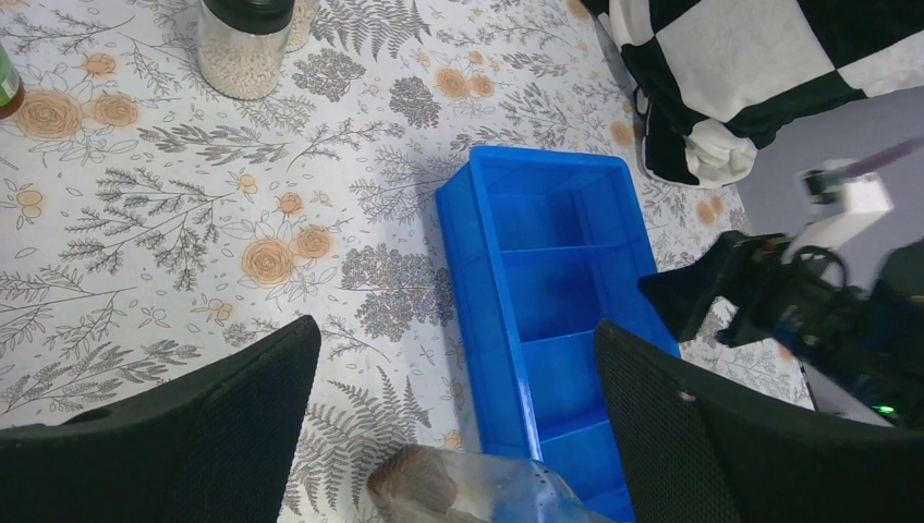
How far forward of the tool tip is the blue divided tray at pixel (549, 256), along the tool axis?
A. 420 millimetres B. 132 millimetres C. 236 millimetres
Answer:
C.
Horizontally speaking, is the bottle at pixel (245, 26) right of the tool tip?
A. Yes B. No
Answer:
B.
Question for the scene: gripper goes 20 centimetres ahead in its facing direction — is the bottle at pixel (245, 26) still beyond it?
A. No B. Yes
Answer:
B.
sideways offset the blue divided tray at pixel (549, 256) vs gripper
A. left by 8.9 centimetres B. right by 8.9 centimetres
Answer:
B.
